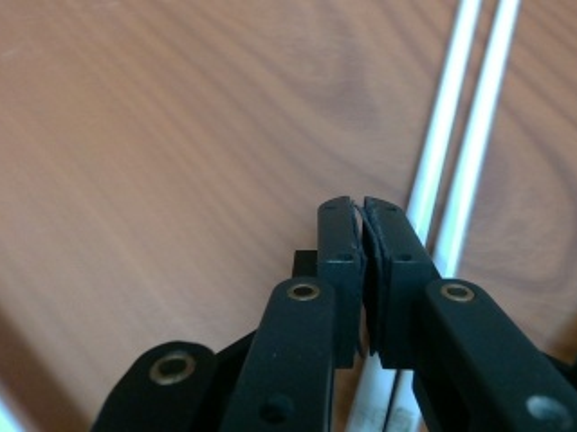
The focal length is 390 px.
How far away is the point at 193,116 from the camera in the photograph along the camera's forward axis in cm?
12.3

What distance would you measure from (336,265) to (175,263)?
5.7cm

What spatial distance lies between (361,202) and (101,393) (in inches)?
3.41

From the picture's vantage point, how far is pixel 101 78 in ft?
0.416

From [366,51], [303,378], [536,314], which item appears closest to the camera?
[303,378]

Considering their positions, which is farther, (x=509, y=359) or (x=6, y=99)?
(x=6, y=99)

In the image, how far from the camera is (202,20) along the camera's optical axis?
130 mm

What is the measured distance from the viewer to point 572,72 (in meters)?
0.120

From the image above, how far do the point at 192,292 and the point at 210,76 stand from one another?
67 mm

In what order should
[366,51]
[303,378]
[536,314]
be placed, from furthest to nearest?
[366,51] → [536,314] → [303,378]

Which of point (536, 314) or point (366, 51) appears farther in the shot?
point (366, 51)

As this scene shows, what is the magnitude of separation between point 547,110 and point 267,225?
0.095 m

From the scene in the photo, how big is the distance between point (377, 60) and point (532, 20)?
0.056 m

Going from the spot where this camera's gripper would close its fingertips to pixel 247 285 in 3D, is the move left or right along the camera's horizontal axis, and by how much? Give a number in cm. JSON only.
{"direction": "left", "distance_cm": 3.0}

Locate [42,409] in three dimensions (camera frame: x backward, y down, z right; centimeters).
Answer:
(-10.2, 4.8, -6.0)

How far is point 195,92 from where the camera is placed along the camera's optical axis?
0.408ft

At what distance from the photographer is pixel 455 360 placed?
0.183ft

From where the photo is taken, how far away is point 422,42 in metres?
0.124

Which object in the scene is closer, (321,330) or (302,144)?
(321,330)

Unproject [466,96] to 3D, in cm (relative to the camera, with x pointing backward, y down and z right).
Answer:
(-12.0, -3.8, 5.6)

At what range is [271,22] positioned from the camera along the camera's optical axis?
0.129m

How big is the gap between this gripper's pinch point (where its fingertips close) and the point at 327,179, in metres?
0.019

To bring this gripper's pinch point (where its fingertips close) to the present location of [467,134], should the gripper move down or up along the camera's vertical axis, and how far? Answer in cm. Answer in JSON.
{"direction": "up", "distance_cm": 3.2}

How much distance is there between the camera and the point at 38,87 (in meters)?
0.127

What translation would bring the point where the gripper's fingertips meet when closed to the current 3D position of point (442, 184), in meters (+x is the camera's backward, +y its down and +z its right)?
(-0.002, -0.016, 0.028)

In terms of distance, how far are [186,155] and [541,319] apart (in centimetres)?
11.3

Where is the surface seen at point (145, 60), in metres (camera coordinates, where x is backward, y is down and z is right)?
(-0.128, -0.049, -0.045)
